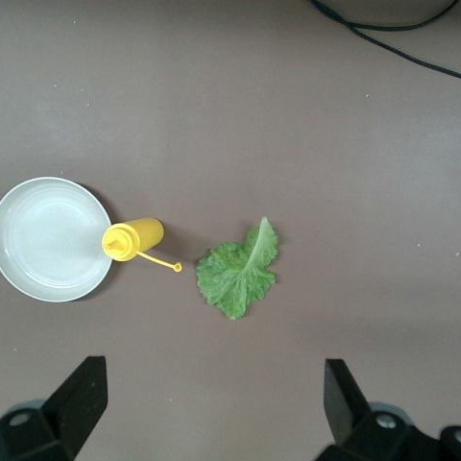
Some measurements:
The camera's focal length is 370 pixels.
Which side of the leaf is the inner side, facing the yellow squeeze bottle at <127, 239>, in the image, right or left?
Left
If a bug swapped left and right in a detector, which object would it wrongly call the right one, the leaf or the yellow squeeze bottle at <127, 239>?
The yellow squeeze bottle
